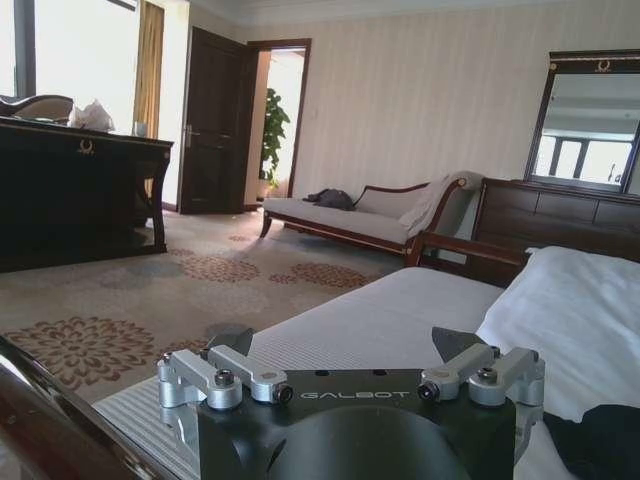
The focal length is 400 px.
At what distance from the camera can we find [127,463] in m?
0.315

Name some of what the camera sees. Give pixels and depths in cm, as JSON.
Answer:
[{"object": "shirt", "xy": [600, 440], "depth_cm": 30.9}]

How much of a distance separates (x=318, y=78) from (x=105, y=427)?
14.271ft

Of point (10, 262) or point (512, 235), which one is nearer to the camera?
point (10, 262)

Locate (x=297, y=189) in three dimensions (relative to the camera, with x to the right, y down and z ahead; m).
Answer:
(-0.281, -0.641, 4.515)

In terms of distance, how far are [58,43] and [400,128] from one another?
3.489 m

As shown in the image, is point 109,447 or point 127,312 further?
point 127,312

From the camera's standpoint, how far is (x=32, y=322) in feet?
5.403

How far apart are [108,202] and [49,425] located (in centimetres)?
286.1

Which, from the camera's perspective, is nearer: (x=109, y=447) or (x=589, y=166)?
(x=109, y=447)

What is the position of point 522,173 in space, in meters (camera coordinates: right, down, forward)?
(1.674, -0.604, 3.285)

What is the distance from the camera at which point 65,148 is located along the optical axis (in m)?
2.232

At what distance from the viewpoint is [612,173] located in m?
2.935

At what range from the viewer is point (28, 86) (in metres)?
3.730

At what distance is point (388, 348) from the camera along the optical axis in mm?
874

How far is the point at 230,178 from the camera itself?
4.943m

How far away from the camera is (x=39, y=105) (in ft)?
11.080

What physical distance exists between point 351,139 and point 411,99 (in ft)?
2.343
